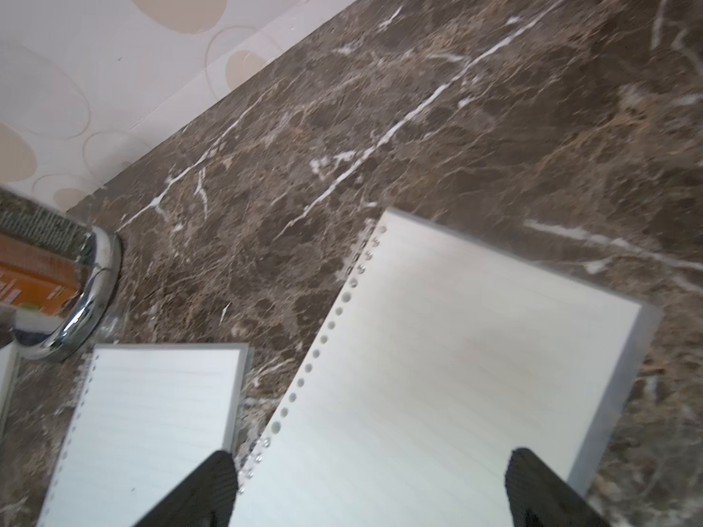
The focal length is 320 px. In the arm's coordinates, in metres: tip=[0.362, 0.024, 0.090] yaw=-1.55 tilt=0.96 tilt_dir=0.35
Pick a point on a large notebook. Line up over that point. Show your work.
Large notebook: at (473, 355)
Where the gripper would land: (435, 455)
Gap right in the picture ≈ 0.023 m
Gap up in the picture ≈ 0.044 m
Picture right, in the arm's axes = (cos(yaw), sin(yaw)) = (cos(-1.55), sin(-1.55)) = (0.021, -1.000)
Picture up, in the arm's axes = (-sin(yaw), cos(yaw)) = (1.000, 0.021)
Move = gap right × picture right + gap up × picture up = 0.023 × (0.021, -1.000) + 0.044 × (1.000, 0.021) = (0.044, -0.022) m
Target = tip + move = (0.362, 0.024) + (0.044, -0.022) = (0.406, 0.002) m
Distance to move = √(0.044² + (-0.022)²) = 0.049 m
Lined up to begin with (within 0.02 m)? 0.049 ≥ 0.02, so no
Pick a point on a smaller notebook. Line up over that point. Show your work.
Smaller notebook: at (155, 413)
Where the gripper would land: (435, 455)
Gap right in the picture ≈ -0.219 m
Gap up in the picture ≈ 0.021 m
Picture right, in the arm's axes = (cos(yaw), sin(yaw)) = (cos(-1.55), sin(-1.55)) = (0.021, -1.000)
Picture up, in the arm's axes = (-sin(yaw), cos(yaw)) = (1.000, 0.021)
Move = gap right × picture right + gap up × picture up = -0.219 × (0.021, -1.000) + 0.021 × (1.000, 0.021) = (0.016, 0.219) m
Target = tip + move = (0.362, 0.024) + (0.016, 0.219) = (0.378, 0.243) m
Distance to move = √(0.016² + 0.219²) = 0.220 m
Lined up to begin with (within 0.02 m)? 0.220 ≥ 0.02, so no
